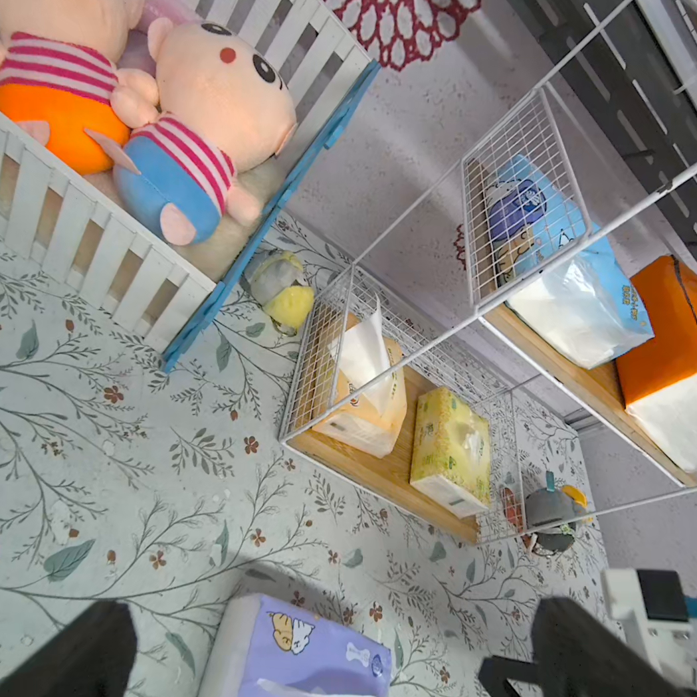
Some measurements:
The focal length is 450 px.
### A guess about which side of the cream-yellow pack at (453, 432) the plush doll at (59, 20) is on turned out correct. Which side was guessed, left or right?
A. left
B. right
A.

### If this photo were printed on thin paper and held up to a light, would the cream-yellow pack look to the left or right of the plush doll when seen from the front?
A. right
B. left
A.

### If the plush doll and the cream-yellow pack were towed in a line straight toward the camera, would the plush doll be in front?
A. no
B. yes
B.

